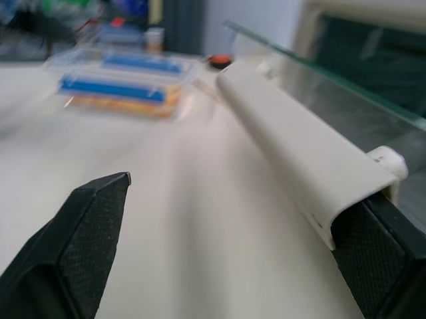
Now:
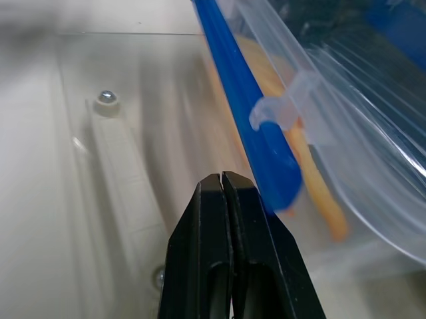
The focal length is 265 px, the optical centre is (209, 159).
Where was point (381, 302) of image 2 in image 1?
out of view
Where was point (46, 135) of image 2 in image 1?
[127, 219]
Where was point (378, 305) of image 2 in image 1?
out of view
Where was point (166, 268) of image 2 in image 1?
on the gripper
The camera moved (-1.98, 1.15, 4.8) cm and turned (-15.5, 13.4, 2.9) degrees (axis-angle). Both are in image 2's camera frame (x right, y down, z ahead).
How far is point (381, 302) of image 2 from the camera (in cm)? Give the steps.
In image 1: out of view, so can't triangulate
Depth by eye ≈ 13.6 cm
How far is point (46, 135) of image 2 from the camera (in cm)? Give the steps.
In image 1: (127, 219)
Lens distortion: small
Without the rotation = (127, 219) rotated by (15.5, -13.4, -2.9) degrees = (57, 154)
Shift in y = 154 − 135 = 19 px
Pixels from centre = 154 − 159 = -5 px
Depth = (focal length × move down − pixels from centre × move ahead) / shift = (265 × 1.15 − (-5) × 4.8) / 19 = (304.75 − (-24)) / 19 = 328.75 / 19 = 17.3 cm
